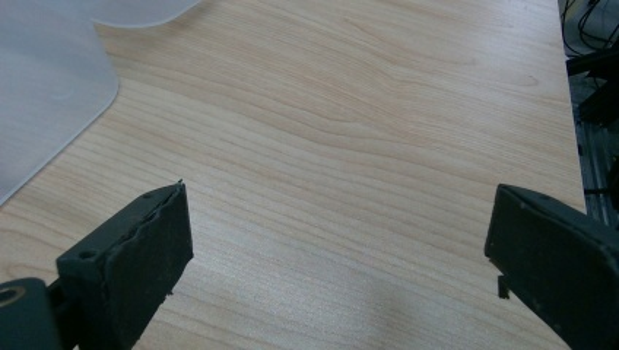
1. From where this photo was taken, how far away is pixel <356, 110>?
~18.7 centimeters
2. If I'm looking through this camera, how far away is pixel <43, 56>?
~15.9 centimeters
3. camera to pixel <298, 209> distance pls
~15.0 centimeters
